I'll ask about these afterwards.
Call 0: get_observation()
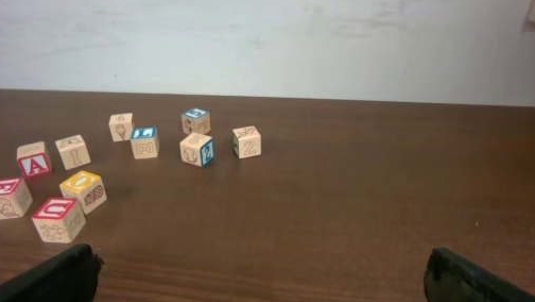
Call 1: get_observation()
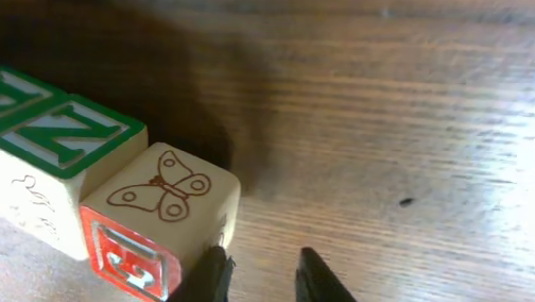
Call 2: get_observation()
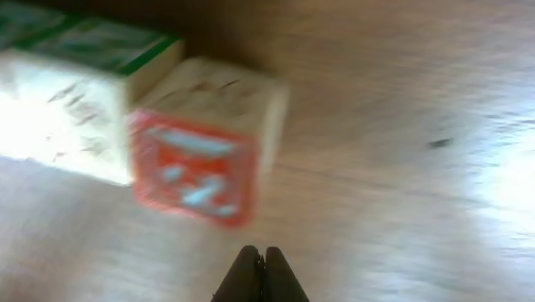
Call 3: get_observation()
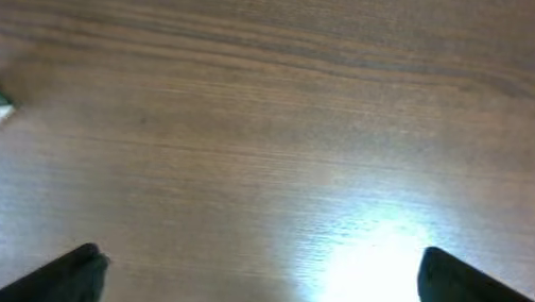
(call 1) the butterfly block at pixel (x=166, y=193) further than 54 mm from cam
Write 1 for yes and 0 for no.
1
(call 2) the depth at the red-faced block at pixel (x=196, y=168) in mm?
79 mm from the camera.
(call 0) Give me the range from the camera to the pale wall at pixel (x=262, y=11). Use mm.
Looks like 550 mm.
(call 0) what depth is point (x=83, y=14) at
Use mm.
Maybe 578 mm.
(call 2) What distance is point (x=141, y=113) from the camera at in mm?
Looks like 74 mm.
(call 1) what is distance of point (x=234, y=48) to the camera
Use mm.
It's 88 mm away.
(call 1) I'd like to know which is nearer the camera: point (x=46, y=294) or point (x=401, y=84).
Pretty sure it's point (x=401, y=84).
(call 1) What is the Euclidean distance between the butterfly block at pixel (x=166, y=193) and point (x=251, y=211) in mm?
37 mm
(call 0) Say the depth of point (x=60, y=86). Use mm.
The camera is 655 mm from point (x=60, y=86).
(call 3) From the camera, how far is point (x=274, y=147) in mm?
It's roughly 285 mm from the lens.
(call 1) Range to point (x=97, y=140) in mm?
It's about 92 mm away.
